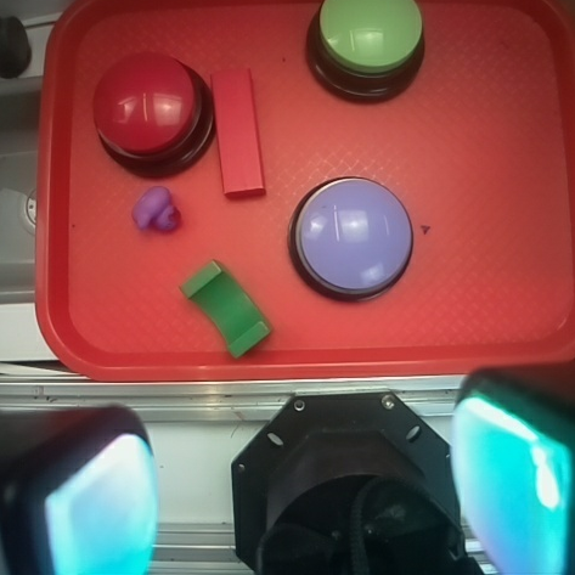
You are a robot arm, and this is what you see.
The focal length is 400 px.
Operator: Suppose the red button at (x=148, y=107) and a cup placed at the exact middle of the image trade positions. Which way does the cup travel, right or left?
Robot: left
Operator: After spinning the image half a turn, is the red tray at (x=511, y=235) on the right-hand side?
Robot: no
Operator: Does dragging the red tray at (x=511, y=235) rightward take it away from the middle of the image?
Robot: yes
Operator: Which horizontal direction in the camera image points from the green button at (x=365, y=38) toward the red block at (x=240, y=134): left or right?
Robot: left
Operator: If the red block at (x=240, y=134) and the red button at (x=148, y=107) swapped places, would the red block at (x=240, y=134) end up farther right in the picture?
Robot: no
